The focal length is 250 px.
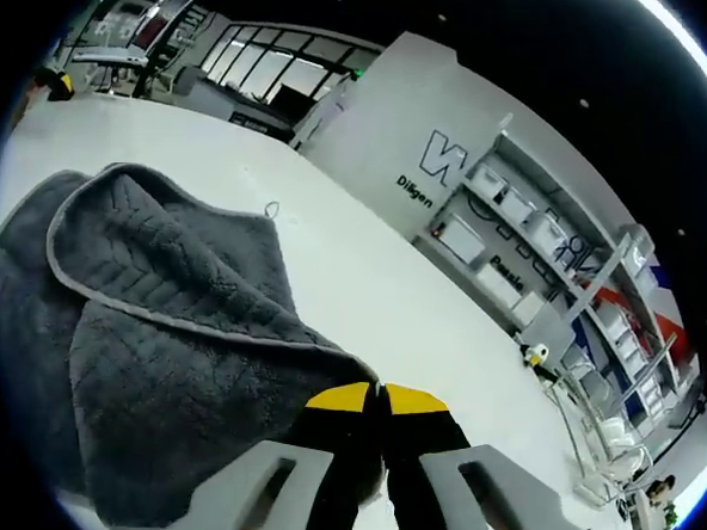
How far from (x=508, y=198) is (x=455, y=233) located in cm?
56.3

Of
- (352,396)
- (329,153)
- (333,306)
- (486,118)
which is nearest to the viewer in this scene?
(352,396)

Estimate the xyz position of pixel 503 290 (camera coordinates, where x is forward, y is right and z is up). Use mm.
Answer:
(1917, 1296, -221)

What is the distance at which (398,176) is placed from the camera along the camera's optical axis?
99.84 inches

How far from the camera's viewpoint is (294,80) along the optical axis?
3439 millimetres

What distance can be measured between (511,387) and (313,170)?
991mm

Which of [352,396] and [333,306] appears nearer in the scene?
[352,396]

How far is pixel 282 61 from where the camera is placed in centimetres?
347.3

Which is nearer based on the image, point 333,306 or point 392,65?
point 333,306

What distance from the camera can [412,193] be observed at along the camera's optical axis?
8.280ft

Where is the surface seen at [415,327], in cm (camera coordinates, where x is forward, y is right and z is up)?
(40.5, 10.2, -10.5)

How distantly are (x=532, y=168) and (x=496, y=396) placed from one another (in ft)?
6.96

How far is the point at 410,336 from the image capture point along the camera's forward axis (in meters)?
0.37

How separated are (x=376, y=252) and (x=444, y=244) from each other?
1696 mm

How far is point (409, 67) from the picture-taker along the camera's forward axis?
7.053ft

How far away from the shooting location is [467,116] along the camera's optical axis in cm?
213.8

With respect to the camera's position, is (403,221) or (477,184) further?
(403,221)

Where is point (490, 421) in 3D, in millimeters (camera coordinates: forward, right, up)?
(289, 204, -240)

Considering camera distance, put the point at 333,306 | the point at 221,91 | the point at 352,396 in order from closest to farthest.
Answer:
1. the point at 352,396
2. the point at 333,306
3. the point at 221,91

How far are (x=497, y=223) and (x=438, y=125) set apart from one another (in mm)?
1196

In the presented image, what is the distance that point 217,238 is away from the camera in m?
0.25

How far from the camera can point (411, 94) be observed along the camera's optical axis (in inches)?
88.59

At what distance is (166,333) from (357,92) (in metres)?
3.00
